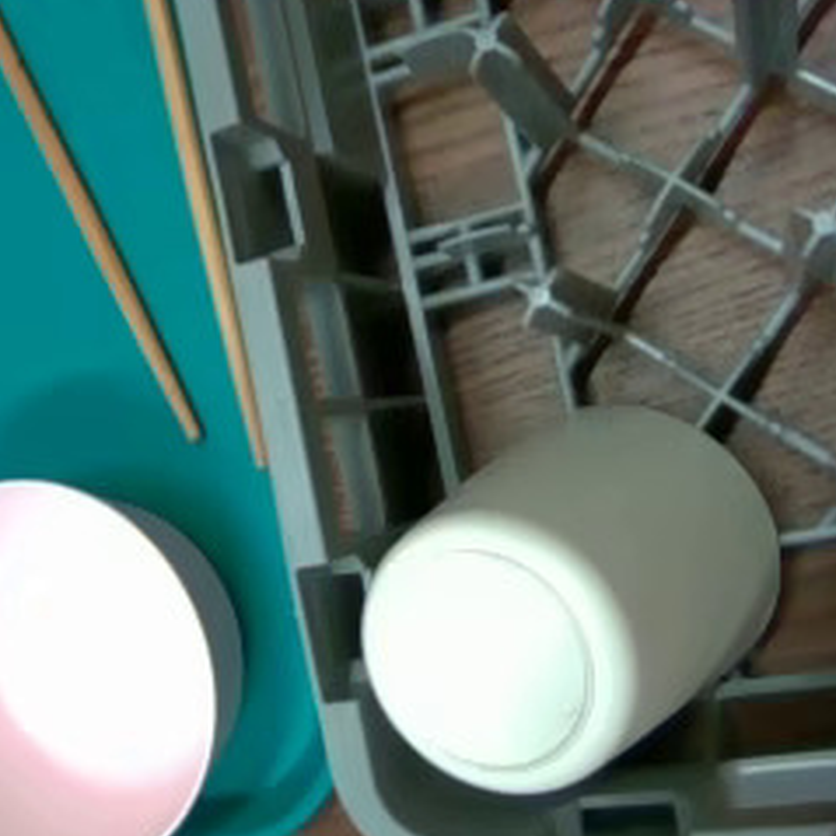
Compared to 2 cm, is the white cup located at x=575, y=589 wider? Yep
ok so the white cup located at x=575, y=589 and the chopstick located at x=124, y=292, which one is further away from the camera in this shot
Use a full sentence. In this photo, of the white cup located at x=575, y=589 and the chopstick located at x=124, y=292, the more distant one is the chopstick.
